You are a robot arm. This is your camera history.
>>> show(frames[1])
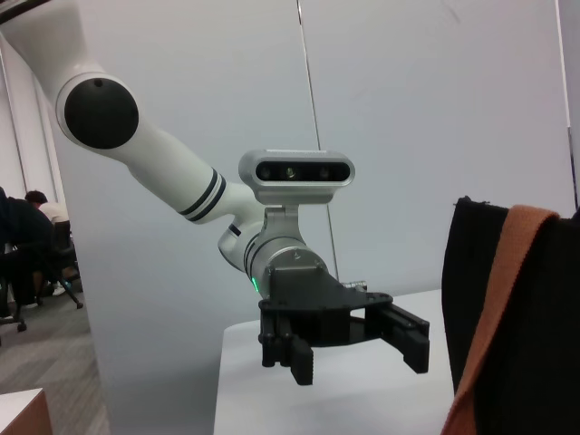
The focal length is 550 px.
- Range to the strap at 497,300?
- 0.306 meters
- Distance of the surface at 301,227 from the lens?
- 0.897 meters
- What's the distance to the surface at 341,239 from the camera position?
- 0.906 meters
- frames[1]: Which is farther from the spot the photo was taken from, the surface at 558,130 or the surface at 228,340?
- The surface at 558,130
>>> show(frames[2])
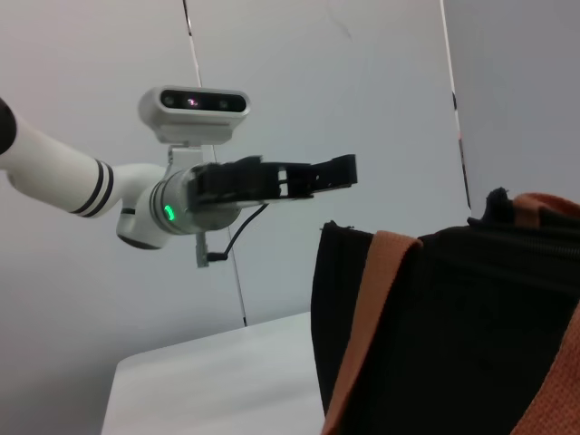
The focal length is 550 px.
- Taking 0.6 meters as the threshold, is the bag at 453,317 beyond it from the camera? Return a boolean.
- False
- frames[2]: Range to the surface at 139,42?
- 0.813 meters
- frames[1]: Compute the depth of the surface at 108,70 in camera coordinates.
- 0.841 meters
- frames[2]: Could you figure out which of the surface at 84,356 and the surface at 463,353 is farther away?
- The surface at 84,356
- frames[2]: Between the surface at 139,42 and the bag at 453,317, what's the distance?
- 0.710 meters
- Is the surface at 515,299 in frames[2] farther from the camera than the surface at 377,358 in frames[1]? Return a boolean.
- False
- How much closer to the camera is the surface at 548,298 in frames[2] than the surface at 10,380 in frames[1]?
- 2.581 meters
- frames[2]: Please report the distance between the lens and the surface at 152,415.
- 0.601 meters
